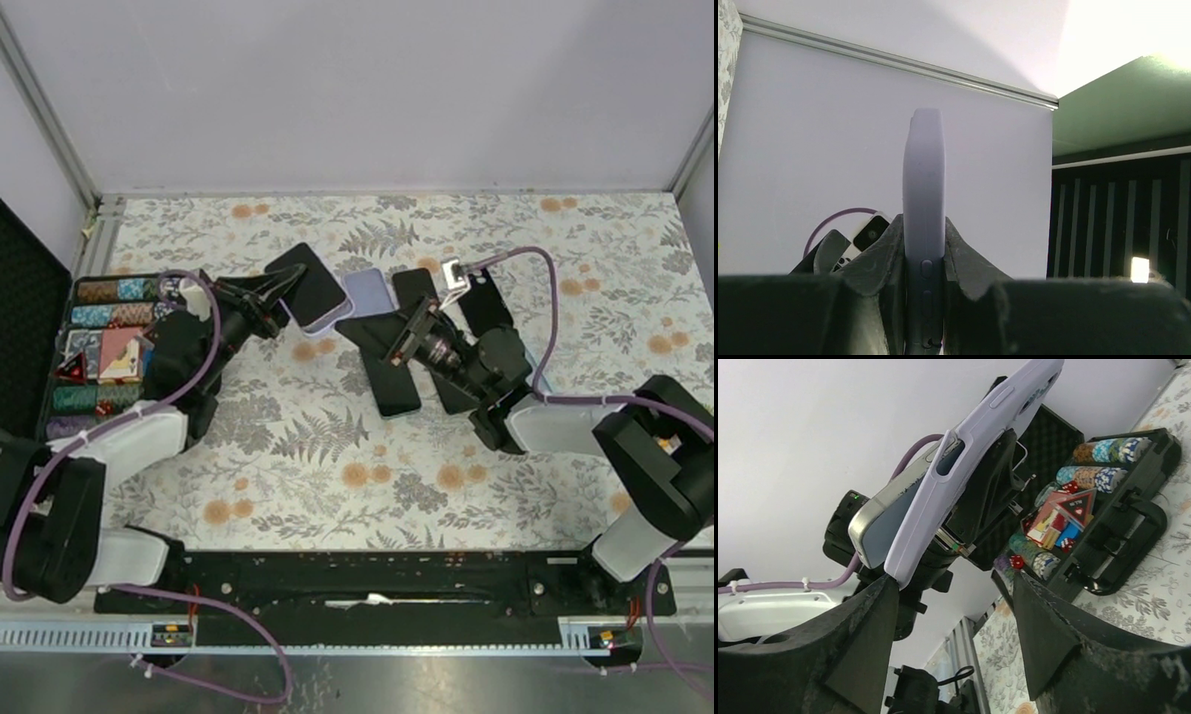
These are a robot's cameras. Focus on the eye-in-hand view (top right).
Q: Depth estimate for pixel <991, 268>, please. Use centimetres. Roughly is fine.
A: 9 centimetres.
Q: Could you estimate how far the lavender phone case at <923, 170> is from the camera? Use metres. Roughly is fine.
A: 0.09 metres.
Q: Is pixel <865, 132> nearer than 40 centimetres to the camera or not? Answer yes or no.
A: No.
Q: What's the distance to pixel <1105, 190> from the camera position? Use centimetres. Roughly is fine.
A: 230 centimetres.
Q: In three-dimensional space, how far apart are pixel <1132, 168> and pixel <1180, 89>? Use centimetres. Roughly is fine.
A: 90 centimetres.
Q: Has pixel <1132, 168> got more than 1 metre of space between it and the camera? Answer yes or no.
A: Yes.
